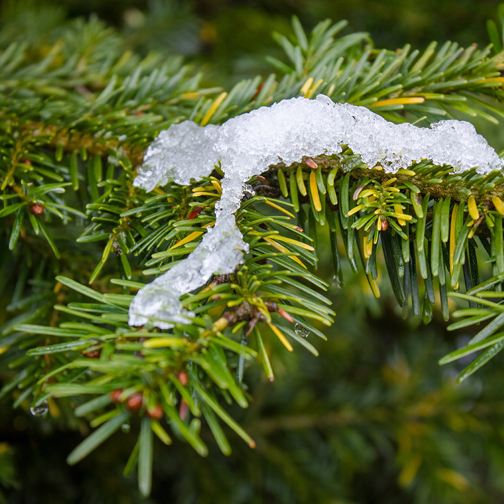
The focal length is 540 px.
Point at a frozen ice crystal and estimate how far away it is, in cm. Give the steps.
Pixel: (268, 148)
Edge pixels: (130, 306), (471, 125)
Size in pixels = √((471 - 130)² + (306 - 125)²) = 386 px
True size ≈ 13.0 cm
Distance = focal length · true size / size in pixels = 540 · 13.0 / 386 = 18.2 cm
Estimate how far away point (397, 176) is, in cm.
18.4
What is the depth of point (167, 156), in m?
0.192
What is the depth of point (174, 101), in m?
0.230
